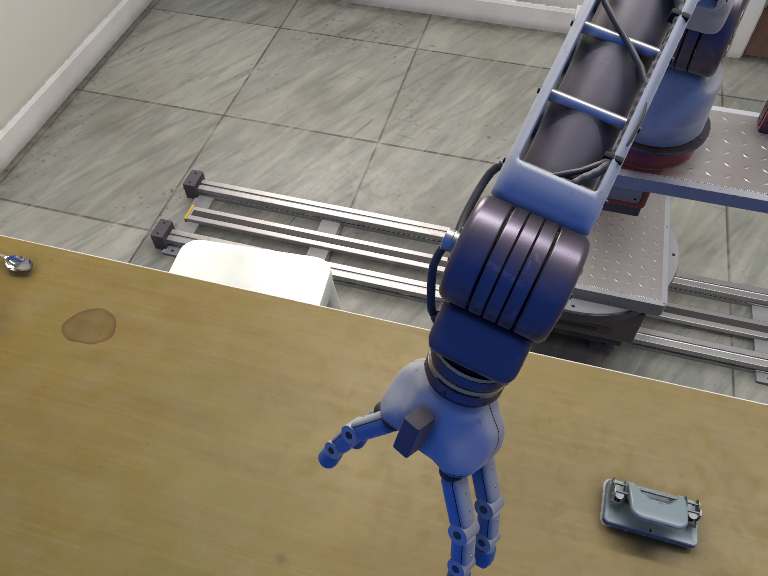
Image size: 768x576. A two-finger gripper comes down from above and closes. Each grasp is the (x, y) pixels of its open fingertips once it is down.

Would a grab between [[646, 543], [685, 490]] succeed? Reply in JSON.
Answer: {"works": true}

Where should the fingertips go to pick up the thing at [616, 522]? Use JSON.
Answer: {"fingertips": [[639, 542], [655, 498]]}

